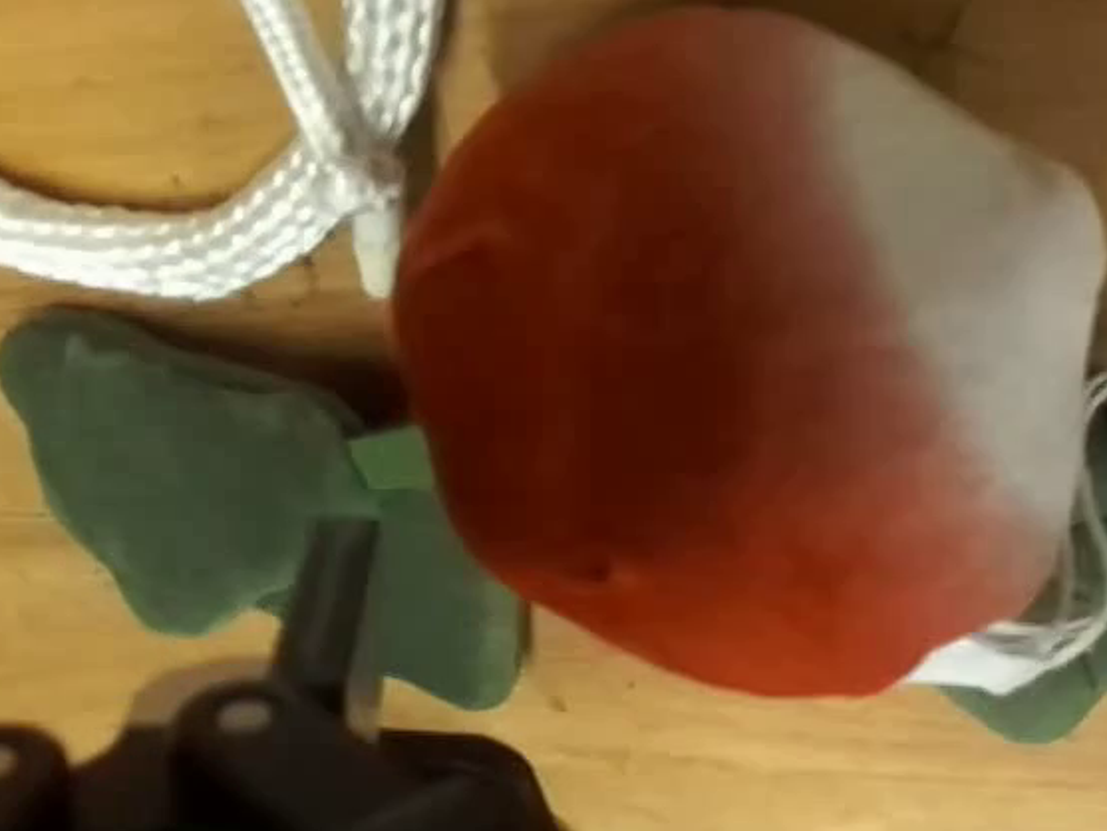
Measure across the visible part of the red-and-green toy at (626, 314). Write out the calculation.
Actual size ≈ 6.9 cm
Endpoints: (607, 639), (644, 18)
Size in the image = √((644 - 607)² + (639 - 18)²) = 622 px
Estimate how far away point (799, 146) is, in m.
0.148
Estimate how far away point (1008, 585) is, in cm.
15.9
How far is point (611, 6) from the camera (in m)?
0.194
